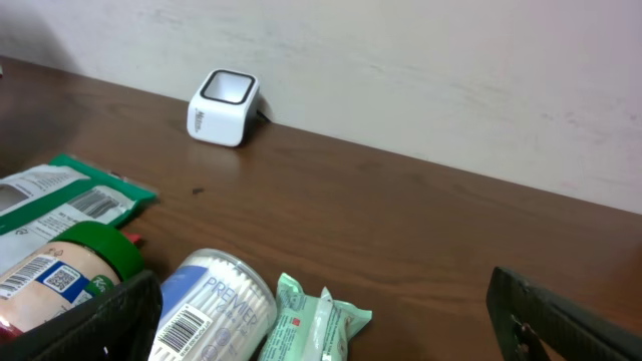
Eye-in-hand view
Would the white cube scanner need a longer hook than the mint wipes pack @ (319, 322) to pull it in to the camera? yes
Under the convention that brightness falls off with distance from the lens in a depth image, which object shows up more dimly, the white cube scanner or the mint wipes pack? the white cube scanner
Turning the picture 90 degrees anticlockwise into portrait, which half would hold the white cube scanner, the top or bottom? bottom
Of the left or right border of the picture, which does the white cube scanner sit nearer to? left
